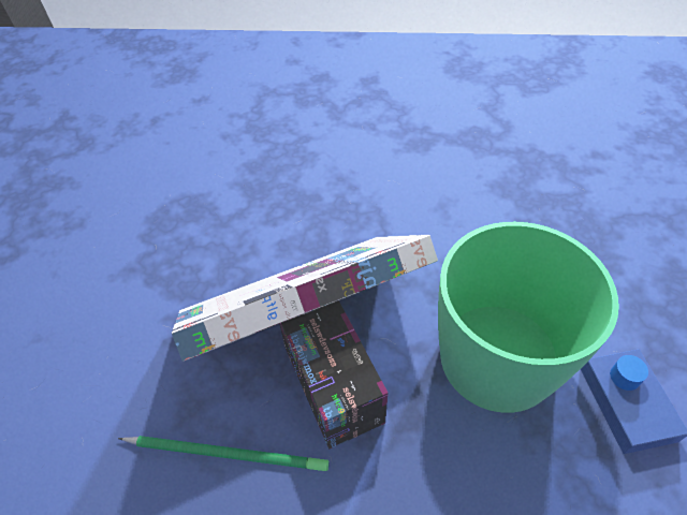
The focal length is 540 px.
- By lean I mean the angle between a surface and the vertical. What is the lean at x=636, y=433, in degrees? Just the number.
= 90
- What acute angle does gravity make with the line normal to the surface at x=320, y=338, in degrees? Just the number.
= 0
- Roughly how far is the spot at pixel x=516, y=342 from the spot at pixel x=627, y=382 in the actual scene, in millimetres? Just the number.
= 75
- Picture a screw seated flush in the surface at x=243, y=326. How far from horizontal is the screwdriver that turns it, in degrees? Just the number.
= 48
